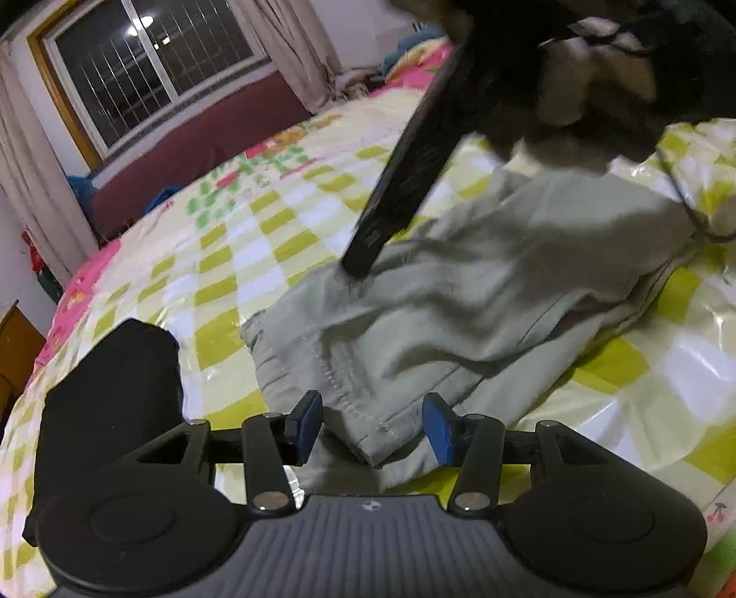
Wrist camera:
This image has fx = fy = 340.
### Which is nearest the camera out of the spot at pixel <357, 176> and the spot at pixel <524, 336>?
spot at pixel <524, 336>

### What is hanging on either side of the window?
Pale curtains

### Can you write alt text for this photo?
A robot gripper with blue fingertips faces a folded grey garment on a yellow and white checked cover, with a dark tool reaching in from above.

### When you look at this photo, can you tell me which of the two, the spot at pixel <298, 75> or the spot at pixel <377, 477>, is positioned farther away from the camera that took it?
spot at pixel <298, 75>

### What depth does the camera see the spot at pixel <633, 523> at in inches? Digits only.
1.7

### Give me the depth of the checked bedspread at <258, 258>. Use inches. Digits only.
15.9

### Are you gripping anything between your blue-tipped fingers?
No, the blue-tipped fingers are open and aren't gripping anything.

